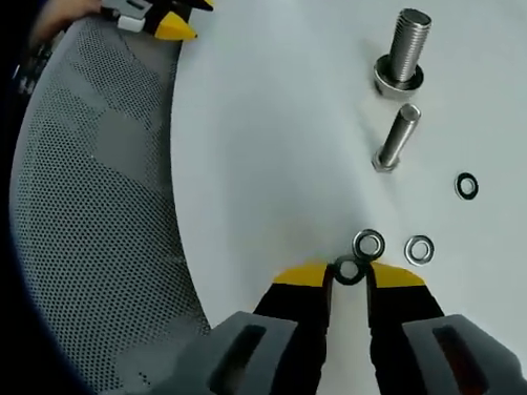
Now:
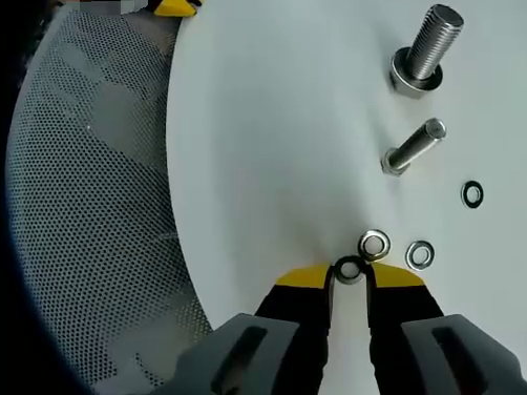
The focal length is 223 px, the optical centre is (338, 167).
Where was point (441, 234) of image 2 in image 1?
[438, 227]
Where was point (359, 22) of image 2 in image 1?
[344, 38]
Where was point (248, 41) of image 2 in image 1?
[243, 63]
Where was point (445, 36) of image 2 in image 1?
[417, 35]
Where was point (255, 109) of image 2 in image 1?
[252, 123]
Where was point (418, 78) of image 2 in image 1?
[401, 80]
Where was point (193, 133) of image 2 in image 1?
[196, 148]
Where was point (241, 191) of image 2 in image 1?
[241, 198]
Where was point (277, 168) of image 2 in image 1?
[274, 174]
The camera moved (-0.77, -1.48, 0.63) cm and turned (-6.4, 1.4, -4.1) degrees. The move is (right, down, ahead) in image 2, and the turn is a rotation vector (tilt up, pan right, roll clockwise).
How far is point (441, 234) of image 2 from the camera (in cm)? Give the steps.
In image 1: (438, 227)
Lens distortion: too large to triangulate
Depth ≈ 12.9 cm
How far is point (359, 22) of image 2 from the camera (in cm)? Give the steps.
In image 1: (344, 38)
Lens distortion: too large to triangulate
Depth ≈ 15.9 cm
